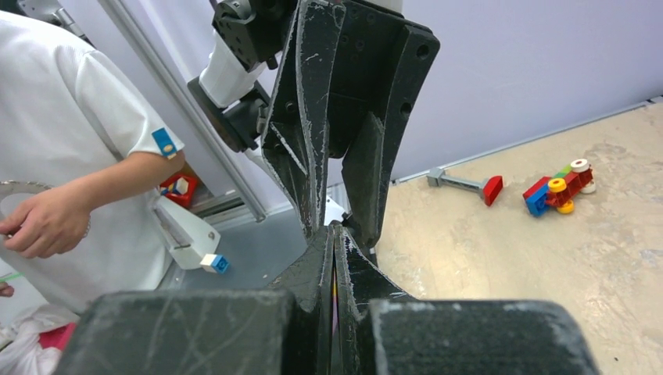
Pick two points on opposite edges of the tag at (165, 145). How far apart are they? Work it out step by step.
Actual span: about 6.2 cm
Edges: (158, 130), (172, 157)
Apparent span = sqrt((172 - 158)^2 + (157 - 130)^2) = 30 px
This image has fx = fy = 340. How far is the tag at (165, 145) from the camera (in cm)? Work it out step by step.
Depth = focal length * actual span / apparent span = 340 * 6.2 / 30 = 70.3 cm
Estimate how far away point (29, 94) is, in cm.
59.5
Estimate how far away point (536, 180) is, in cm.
69.8
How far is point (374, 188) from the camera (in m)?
0.191
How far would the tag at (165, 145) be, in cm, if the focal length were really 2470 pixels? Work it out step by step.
Depth = focal length * actual span / apparent span = 2470 * 6.2 / 30 = 510.5 cm
